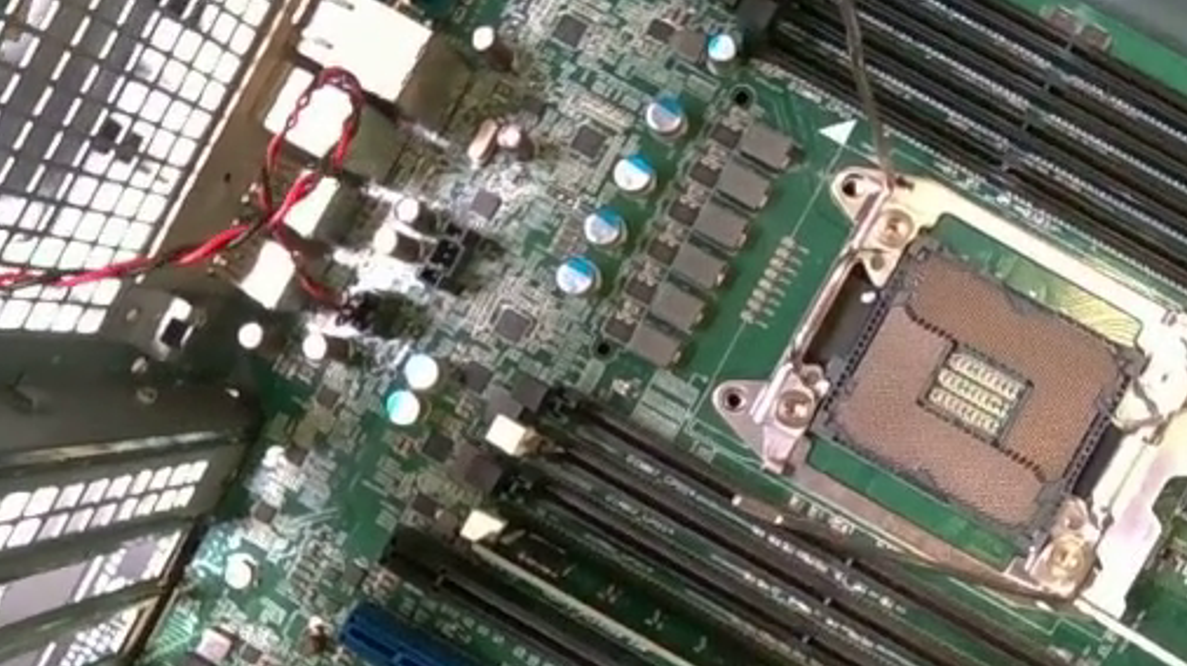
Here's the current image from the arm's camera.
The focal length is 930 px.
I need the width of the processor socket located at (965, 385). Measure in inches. It's about 3.4 inches across.
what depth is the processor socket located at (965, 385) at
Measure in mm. I'd estimate 212 millimetres.
